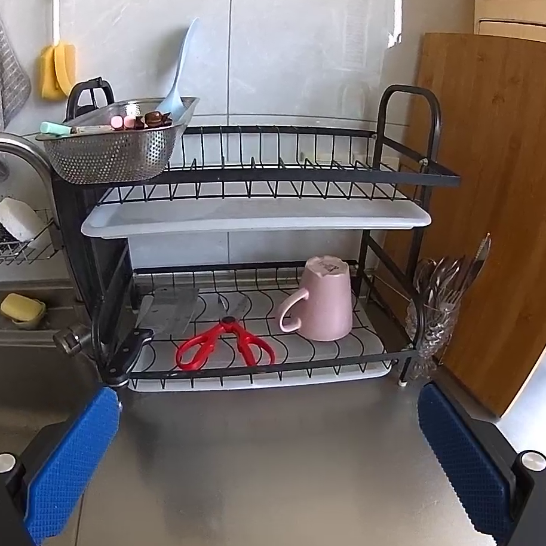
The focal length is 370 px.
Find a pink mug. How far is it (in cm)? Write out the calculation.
Location: (321, 307)
Edges: (315, 257), (315, 340)
Span in pixels = 340 − 257 = 83 px
Actual span ≈ 11.9 cm
Depth = focal length × actual span ÷ span in pixels = 370 × 11.9 ÷ 83 = 53.0 cm
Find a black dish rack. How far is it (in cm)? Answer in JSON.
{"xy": [205, 154], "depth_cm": 54.9}
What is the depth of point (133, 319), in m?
0.556
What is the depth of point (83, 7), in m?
0.382
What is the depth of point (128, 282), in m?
0.570
